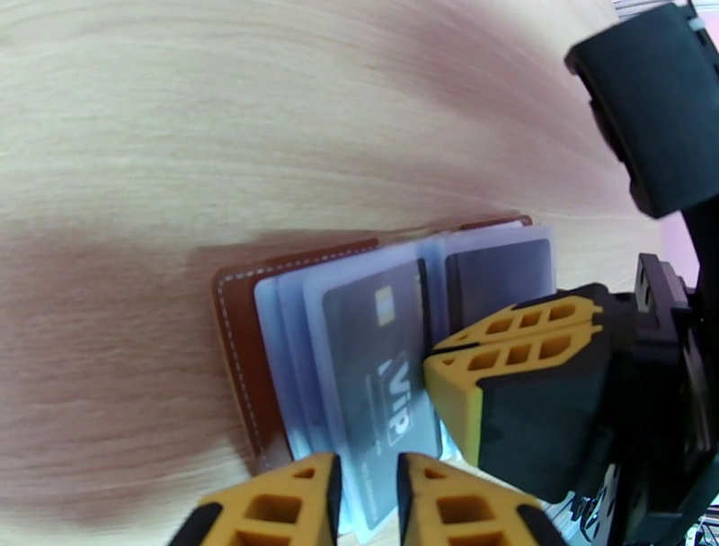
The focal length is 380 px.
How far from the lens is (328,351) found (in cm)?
10.1

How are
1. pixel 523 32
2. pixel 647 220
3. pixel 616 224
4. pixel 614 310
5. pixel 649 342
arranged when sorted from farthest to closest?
pixel 647 220 > pixel 616 224 > pixel 523 32 > pixel 614 310 > pixel 649 342

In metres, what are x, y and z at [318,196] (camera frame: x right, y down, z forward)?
(-0.014, -0.026, 0.117)

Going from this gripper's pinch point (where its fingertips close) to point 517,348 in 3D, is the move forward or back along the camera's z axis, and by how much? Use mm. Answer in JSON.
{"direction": "forward", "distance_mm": 18}

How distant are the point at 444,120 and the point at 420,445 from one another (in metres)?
0.131

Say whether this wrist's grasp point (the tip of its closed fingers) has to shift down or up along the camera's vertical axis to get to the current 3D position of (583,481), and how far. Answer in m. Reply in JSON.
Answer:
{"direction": "down", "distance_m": 0.018}

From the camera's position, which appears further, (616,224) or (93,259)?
(616,224)

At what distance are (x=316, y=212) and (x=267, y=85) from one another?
0.145 ft

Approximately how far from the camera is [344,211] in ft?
0.401

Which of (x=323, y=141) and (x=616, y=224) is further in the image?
(x=616, y=224)

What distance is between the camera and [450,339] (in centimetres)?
13.3

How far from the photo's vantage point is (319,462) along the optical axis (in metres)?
0.081

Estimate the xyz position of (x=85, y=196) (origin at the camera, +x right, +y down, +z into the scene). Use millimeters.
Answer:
(-73, -22, 75)

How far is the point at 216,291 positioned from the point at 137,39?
8.1cm

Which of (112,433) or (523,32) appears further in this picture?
(523,32)

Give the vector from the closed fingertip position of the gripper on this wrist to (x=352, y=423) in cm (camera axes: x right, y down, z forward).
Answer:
(-0.6, -0.6, 1.7)

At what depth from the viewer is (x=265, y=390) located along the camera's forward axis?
0.102m

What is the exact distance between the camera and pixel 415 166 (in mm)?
139

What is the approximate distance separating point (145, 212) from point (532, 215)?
184 millimetres

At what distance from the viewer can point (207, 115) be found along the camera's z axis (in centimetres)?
9.4

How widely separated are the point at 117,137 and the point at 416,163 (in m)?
0.106

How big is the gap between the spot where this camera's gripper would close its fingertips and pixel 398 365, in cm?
3.9

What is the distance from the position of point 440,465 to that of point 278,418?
5.0cm

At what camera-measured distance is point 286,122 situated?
0.355ft

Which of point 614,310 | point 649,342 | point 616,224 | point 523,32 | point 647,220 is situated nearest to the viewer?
point 649,342

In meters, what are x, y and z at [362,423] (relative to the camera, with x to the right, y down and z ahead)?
(0.000, 0.044, 0.110)

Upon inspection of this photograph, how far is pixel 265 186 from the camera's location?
0.106 meters
